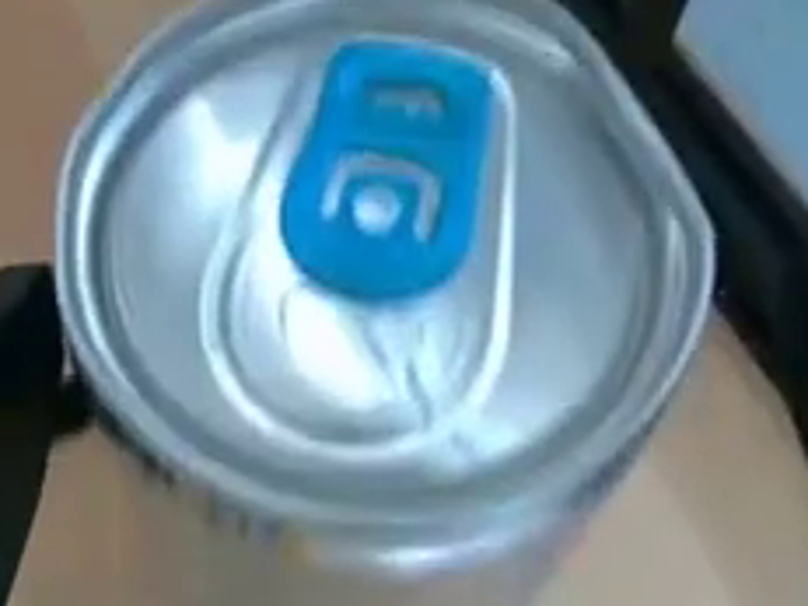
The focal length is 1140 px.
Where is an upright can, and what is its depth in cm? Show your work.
Position in the image: (379, 260)
Edges: (121, 439), (699, 208)
Size in pixels = √((699 - 121)² + (439 - 208)²) = 622 px
True size ≈ 5.3 cm
Distance = focal length × true size / size in pixels = 1140 × 5.3 / 622 = 9.7 cm
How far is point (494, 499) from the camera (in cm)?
8.6
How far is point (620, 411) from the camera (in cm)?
9.0
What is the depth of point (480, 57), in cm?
10.6
